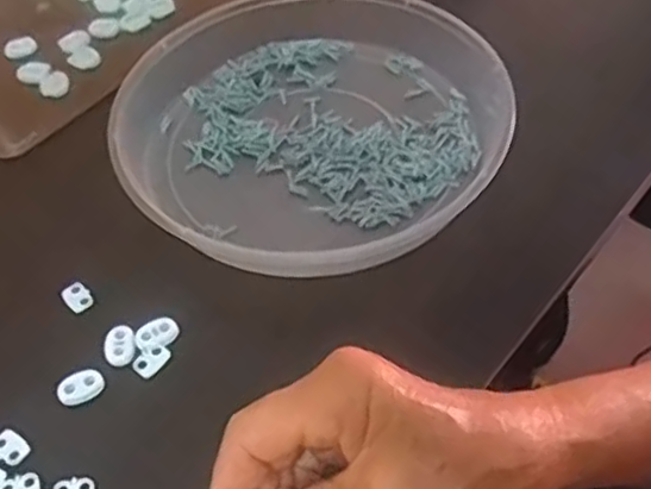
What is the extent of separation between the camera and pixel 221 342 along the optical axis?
40.6 cm

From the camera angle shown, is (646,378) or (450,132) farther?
(450,132)

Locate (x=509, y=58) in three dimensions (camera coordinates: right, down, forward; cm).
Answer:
(23.4, -23.5, 99.8)

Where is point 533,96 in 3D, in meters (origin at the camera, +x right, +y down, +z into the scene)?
(0.274, -0.194, 1.033)

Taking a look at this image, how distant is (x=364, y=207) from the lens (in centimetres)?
45.6

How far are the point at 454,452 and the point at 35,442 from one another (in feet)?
0.725

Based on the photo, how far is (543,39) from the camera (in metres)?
0.962

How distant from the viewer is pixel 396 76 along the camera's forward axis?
534mm

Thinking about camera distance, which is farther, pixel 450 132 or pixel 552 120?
pixel 552 120

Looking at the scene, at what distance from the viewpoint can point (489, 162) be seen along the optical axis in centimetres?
43.2

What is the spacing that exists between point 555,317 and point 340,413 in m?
0.826

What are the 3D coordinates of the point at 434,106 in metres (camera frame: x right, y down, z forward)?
(0.071, -0.090, 0.510)

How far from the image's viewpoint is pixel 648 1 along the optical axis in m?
0.857

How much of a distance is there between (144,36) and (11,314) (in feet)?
0.829

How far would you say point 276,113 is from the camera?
512mm

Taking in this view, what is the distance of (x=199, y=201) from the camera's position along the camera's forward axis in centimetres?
46.9

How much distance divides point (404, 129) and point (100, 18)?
0.851 feet

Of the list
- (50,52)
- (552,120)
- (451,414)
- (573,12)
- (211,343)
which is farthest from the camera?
(552,120)

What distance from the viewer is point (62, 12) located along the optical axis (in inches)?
23.76

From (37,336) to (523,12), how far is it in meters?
0.739

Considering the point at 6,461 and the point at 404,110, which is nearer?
the point at 6,461

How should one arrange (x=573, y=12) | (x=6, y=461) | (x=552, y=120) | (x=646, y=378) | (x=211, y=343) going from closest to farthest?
(x=646, y=378) → (x=6, y=461) → (x=211, y=343) → (x=573, y=12) → (x=552, y=120)
